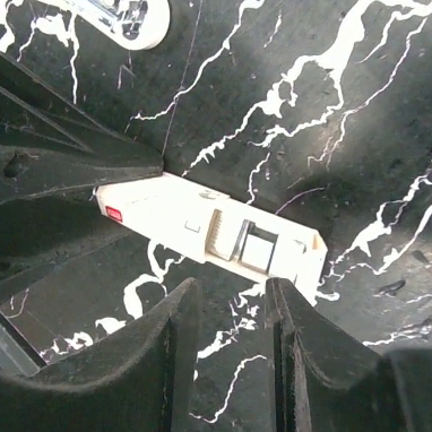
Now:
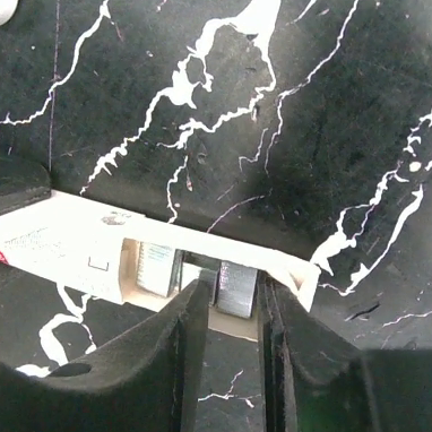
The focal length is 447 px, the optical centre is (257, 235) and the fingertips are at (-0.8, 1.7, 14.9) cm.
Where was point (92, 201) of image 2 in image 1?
[190, 182]
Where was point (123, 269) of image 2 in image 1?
[208, 234]
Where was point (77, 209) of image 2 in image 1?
[179, 186]
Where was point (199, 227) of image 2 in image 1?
[269, 210]
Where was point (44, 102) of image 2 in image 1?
[169, 105]
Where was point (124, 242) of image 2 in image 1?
[214, 212]
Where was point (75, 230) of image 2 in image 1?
[179, 199]
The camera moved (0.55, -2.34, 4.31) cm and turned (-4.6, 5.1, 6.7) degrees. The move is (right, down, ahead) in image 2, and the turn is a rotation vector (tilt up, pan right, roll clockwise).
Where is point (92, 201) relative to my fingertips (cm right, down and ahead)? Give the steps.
In image 1: (190, 182)
Lens distortion: small
With the camera's turn undone = (190, 182) rotated by (4.6, -5.1, -6.7) degrees = (140, 155)
Shift in x = 140 - 92 = 48 px
Pixels from centre = 140 - 257 = -117 px
Depth = (focal length * move right - pixels from centre * move ahead) / shift = (447 * 0.55 - (-117) * 4.31) / 48 = (245.85 - (-504.27)) / 48 = 750.12 / 48 = 15.6 cm
Right of the camera = (x - centre x) * depth / focal length = (92 - 257) * 15.6 / 447 = -5.8 cm
Down from the camera = (y - centre y) * depth / focal length = (201 - 235) * 15.6 / 447 = -1.2 cm
Offset = (right, down, depth) - fingertips = (-5.8, -1.2, 15.6) - (-0.8, 1.7, 14.9) = (-5.0, -2.9, 0.7) cm
Would the fingertips close on that exact spot? no
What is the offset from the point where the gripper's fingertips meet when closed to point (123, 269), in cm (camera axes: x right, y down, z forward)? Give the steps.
In image 1: (208, 234)
Lens distortion: small
With the camera's turn undone = (208, 234) rotated by (4.6, -5.1, -6.7) degrees = (165, 206)
Shift in y = 206 - 269 = -63 px
Pixels from centre = 206 - 235 = -29 px
Depth = (focal length * move down - pixels from centre * move ahead) / shift = (447 * (-2.34) - (-29) * 4.31) / (-63) = (-1045.98 - (-124.99)) / (-63) = -920.99 / (-63) = 14.6 cm
Right of the camera = (x - centre x) * depth / focal length = (123 - 257) * 14.6 / 447 = -4.4 cm
Down from the camera = (y - centre y) * depth / focal length = (269 - 235) * 14.6 / 447 = 1.1 cm
Offset = (right, down, depth) - fingertips = (-4.4, 1.1, 14.6) - (-0.8, 1.7, 14.9) = (-3.6, -0.6, -0.3) cm
Would the fingertips close on that exact spot? maybe
